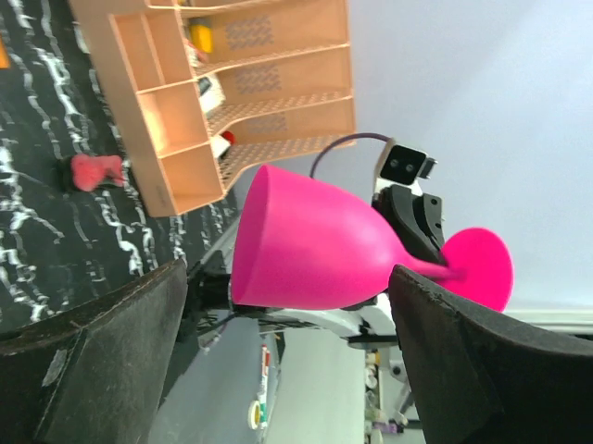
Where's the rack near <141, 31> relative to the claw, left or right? For the rack near <141, 31>, it's left.
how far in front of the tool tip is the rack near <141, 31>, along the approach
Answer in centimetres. Around 34.1 centimetres to go.
